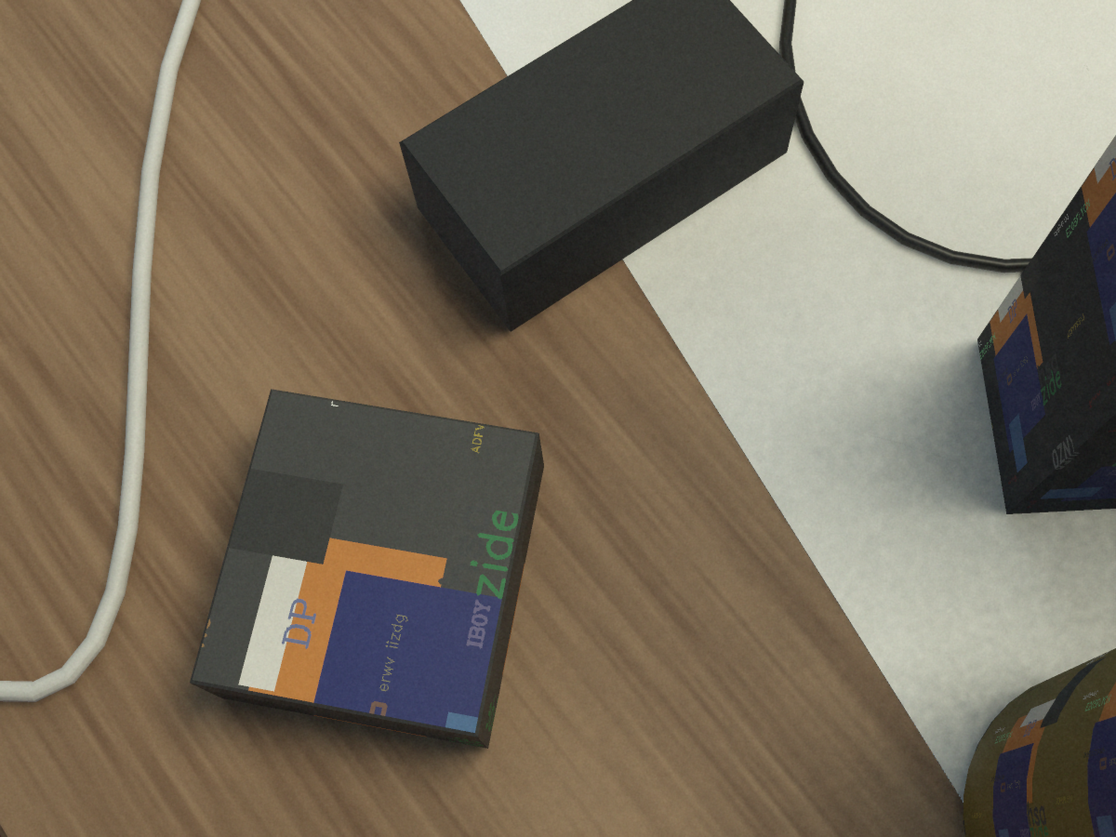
The actual distance between the spot at pixel 670,203 and the box at 601,147 is close to 1.2 inches.
The actual distance between the spot at pixel 444,630 and the spot at pixel 1031,246 is close to 8.2 inches.
The actual distance between the spot at pixel 483,281 and the spot at pixel 378,402 is close to 1.8 inches.
The actual distance between the spot at pixel 298,668 and the spot at pixel 1106,63 is close to 12.0 inches.
Seen from the camera, of the spot at pixel 298,668 and the spot at pixel 378,402 the further one is the spot at pixel 378,402.
The distance from the camera to the box at 601,147 comes out to 14.1 inches.
Relative to the camera, the spot at pixel 483,281 sits at a depth of 14.7 inches.
